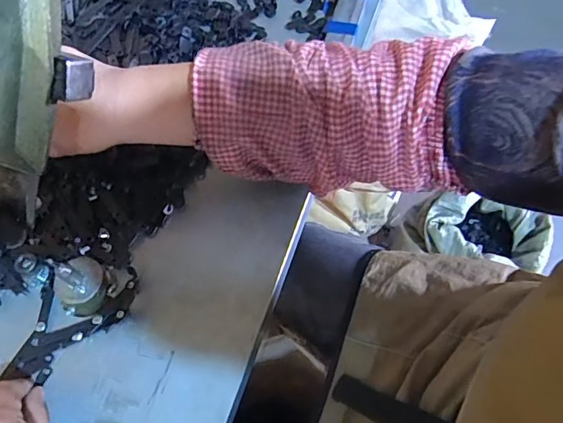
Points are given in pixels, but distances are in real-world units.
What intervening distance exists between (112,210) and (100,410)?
0.16 meters

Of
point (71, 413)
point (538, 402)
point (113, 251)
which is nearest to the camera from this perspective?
point (538, 402)

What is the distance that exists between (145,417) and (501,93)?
0.34 m

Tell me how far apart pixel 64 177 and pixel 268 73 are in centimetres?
21.7

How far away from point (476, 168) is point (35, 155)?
27.2cm

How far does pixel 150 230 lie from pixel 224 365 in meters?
0.14

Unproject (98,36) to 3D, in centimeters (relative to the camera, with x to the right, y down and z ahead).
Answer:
(-19.1, -18.2, 48.4)

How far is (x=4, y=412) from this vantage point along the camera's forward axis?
0.28 metres

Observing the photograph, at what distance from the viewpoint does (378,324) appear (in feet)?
1.83

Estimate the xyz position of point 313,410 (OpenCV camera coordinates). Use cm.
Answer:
(5.8, 36.6, 81.9)

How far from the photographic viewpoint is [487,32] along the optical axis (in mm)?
1195

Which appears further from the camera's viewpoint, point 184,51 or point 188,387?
point 184,51

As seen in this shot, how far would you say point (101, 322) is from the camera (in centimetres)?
36.4

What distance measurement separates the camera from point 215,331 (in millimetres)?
363

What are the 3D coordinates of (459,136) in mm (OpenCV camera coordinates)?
(120, -50, 307)

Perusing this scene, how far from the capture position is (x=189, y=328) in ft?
1.20

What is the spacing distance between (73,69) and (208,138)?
12.1cm

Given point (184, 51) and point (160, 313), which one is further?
point (184, 51)

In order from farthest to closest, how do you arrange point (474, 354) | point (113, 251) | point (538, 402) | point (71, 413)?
point (474, 354) → point (113, 251) → point (71, 413) → point (538, 402)

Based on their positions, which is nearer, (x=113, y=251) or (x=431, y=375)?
(x=113, y=251)

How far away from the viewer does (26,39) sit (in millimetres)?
207

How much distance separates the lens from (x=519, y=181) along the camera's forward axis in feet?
0.97

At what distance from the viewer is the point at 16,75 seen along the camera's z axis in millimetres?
215
